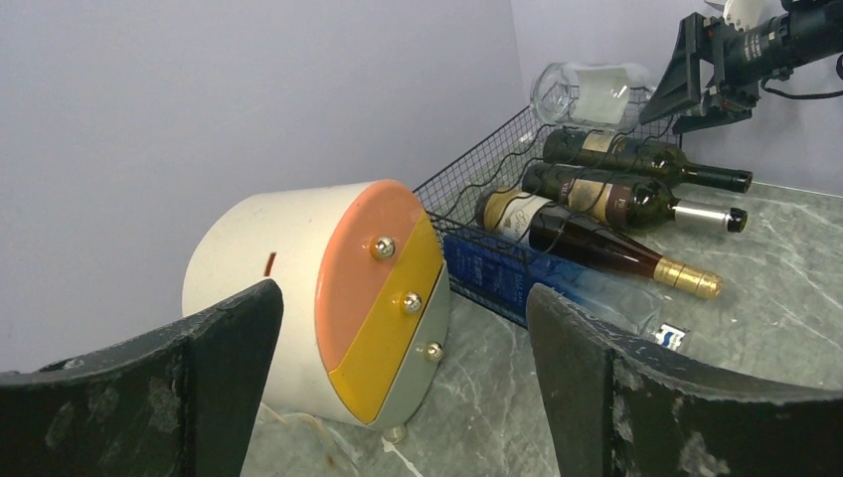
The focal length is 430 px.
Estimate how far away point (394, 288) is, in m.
0.42
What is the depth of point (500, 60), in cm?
81.2
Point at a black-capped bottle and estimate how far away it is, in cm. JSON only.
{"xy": [630, 201], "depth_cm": 55.5}
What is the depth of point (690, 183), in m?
0.59
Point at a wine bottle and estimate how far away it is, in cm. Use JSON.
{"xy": [578, 148], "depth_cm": 68.0}
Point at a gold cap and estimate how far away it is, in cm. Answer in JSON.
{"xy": [674, 273], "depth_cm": 47.8}
